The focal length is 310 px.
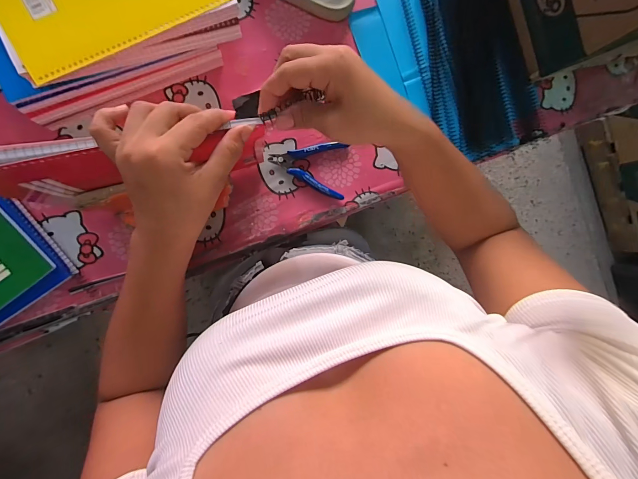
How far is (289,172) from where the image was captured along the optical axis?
47.5 cm

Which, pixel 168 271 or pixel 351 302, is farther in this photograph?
pixel 168 271

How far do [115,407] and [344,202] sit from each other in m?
0.369

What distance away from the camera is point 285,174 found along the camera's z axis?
0.474 m

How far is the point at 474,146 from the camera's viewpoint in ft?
1.708

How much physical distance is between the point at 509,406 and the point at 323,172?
1.260ft

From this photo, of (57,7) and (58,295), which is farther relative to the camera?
(58,295)

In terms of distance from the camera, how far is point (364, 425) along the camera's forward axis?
174 millimetres

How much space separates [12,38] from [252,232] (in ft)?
1.100

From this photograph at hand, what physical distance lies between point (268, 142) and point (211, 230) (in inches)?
6.18

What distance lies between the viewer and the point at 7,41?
336mm

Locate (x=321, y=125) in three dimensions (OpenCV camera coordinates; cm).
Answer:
(0.2, -9.3, 25.4)

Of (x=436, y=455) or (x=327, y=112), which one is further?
(x=327, y=112)

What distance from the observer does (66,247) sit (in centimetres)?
43.0

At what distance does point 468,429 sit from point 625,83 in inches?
29.09

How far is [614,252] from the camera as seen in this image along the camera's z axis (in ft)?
5.315

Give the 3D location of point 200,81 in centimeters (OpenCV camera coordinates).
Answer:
(-17.2, -23.0, 45.5)

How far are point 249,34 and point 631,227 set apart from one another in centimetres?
196.8

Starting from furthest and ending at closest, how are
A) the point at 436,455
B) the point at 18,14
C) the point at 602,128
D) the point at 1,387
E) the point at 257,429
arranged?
1. the point at 602,128
2. the point at 1,387
3. the point at 18,14
4. the point at 257,429
5. the point at 436,455

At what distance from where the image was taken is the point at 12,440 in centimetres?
127.6

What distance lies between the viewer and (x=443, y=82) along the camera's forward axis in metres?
0.501

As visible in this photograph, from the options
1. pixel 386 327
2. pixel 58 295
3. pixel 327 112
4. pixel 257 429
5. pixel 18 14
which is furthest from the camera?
pixel 58 295

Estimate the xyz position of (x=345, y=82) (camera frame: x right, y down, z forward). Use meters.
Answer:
(0.019, -0.115, 0.230)
